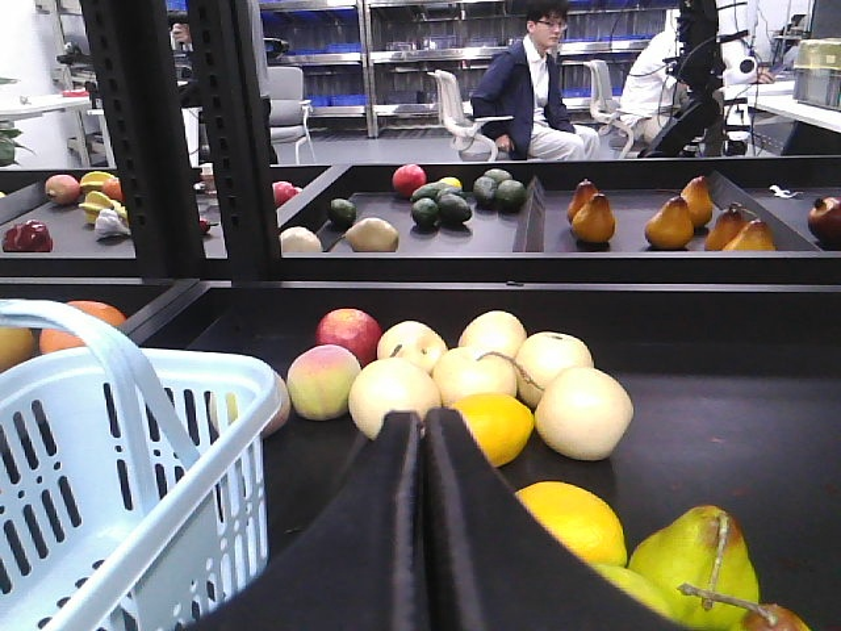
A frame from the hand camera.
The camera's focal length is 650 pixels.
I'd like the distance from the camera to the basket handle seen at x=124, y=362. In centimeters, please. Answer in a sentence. That's 29.6 centimeters.
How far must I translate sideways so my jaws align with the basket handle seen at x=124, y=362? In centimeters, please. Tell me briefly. Probably 13.1 centimeters to the left.
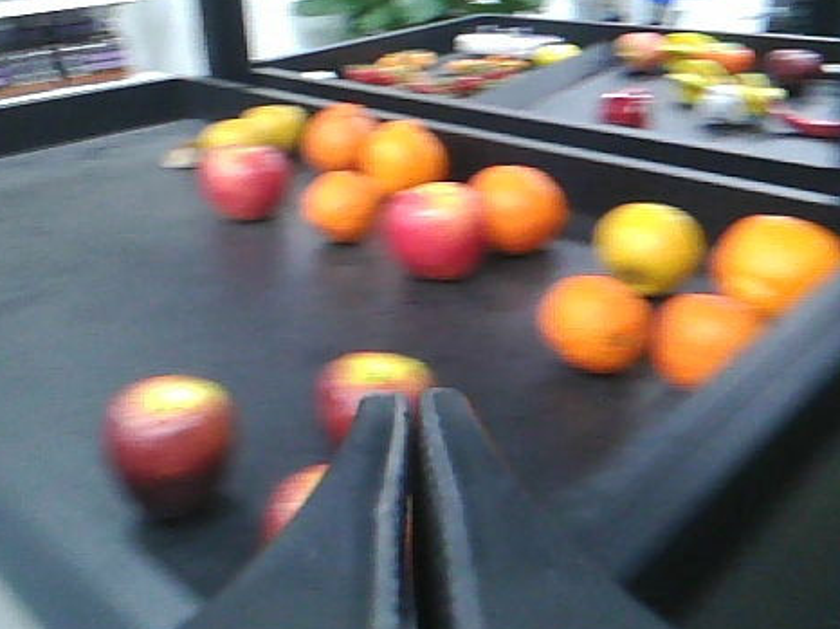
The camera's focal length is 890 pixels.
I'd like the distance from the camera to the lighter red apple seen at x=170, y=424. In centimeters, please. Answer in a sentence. That's 51.0 centimeters.
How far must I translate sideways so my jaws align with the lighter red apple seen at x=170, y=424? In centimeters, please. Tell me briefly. Probably 13.0 centimeters to the left.
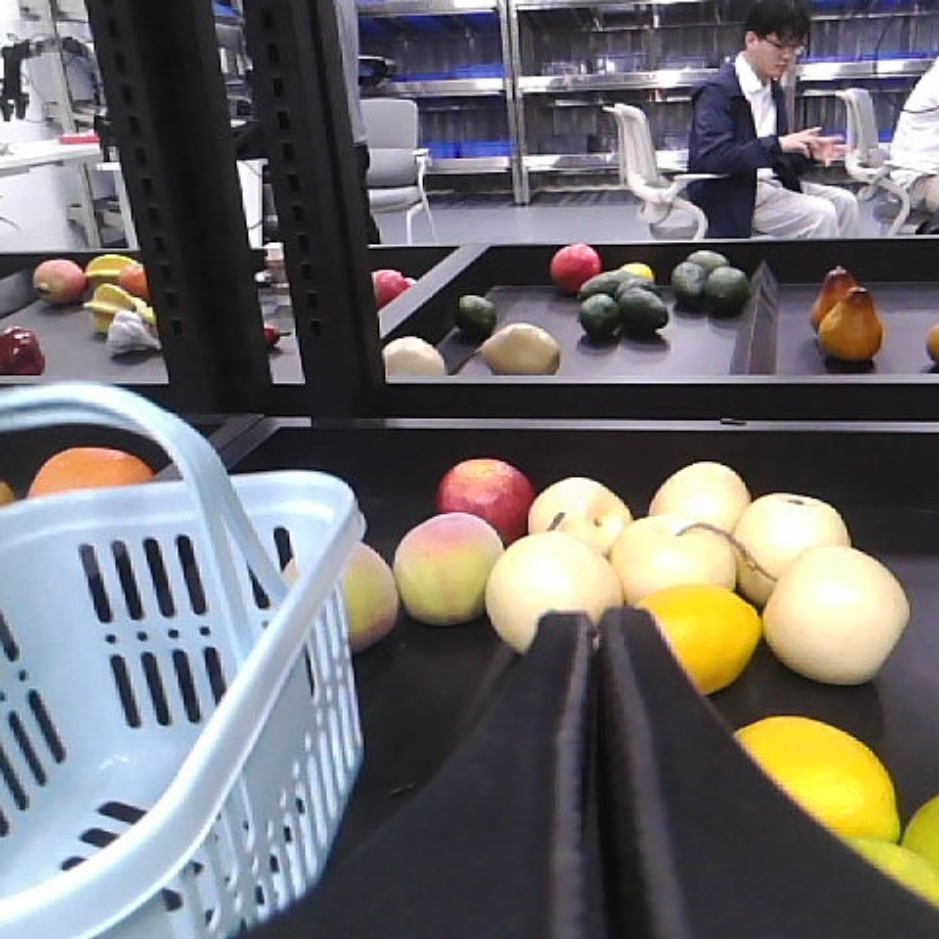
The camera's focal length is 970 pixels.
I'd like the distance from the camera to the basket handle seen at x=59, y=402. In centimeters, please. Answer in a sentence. That's 40.3 centimeters.
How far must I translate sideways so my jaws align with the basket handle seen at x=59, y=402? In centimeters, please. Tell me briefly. Probably 21.5 centimeters to the left.
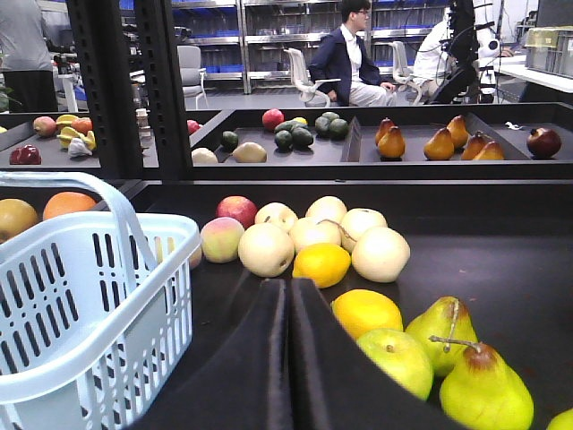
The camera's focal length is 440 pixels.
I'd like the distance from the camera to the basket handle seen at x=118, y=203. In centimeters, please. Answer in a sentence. That's 36.6 centimeters.
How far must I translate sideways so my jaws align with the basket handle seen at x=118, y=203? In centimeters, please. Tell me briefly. Probably 13.4 centimeters to the left.
